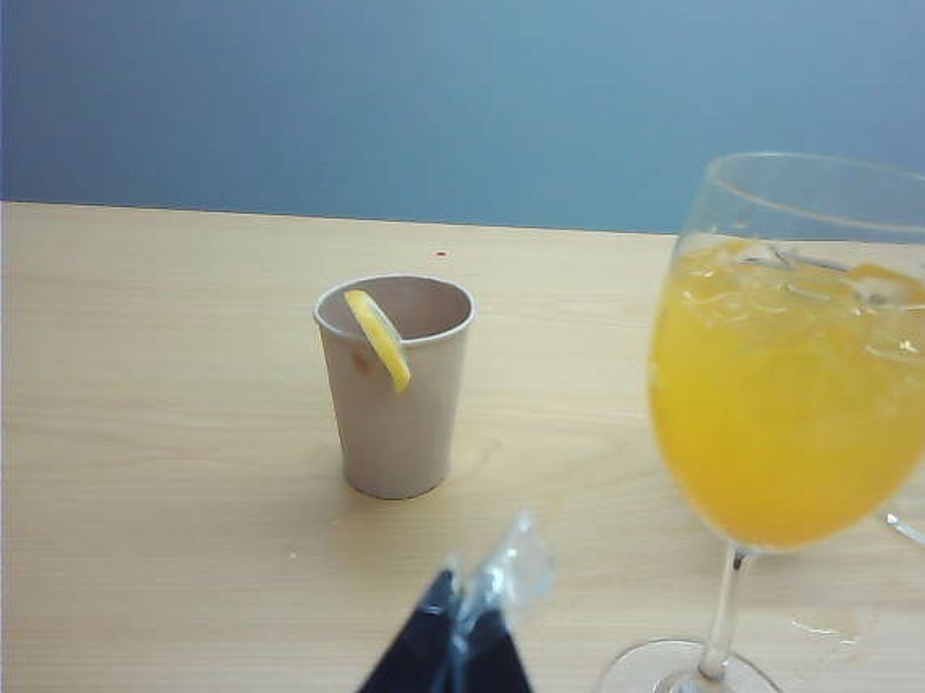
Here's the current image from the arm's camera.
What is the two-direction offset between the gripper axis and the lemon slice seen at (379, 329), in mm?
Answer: You'd move 52 millimetres to the left and 68 millimetres down.
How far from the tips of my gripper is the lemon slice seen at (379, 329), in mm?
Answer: The gap is 202 millimetres.
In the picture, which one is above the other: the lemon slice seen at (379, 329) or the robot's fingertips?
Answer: The lemon slice seen at (379, 329) appears above the robot's fingertips in the picture.
